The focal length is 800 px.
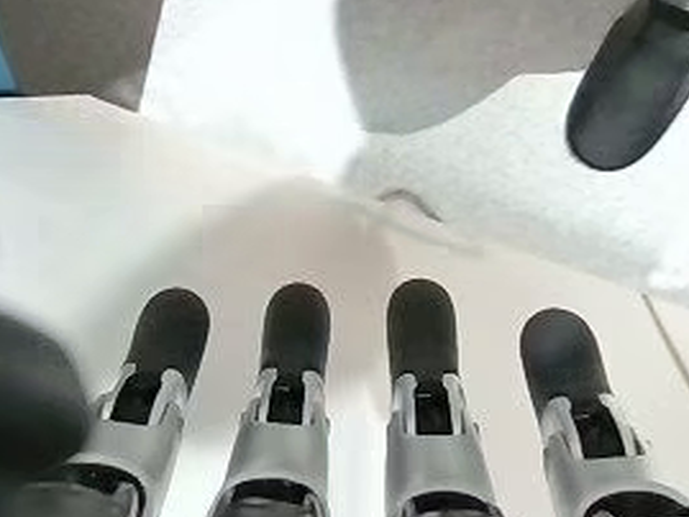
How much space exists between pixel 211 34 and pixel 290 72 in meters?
0.064

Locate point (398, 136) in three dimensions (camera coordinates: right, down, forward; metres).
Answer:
(0.039, -0.088, 0.587)

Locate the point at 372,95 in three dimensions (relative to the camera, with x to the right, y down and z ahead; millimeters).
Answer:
(20, -116, 581)

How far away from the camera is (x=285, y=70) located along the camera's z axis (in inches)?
23.10

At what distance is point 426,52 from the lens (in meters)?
0.563

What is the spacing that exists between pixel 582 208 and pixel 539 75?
3.84 inches

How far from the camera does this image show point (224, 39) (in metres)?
0.589

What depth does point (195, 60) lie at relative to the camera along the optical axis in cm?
59.7

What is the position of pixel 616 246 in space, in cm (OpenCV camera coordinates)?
(19.0, -0.8, 58.1)

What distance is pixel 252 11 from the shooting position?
0.577 m

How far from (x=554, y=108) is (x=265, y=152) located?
0.209 meters

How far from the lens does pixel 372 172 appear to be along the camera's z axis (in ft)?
1.967

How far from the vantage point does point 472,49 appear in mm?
556

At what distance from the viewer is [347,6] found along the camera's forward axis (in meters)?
0.563

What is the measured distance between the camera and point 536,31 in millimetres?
544
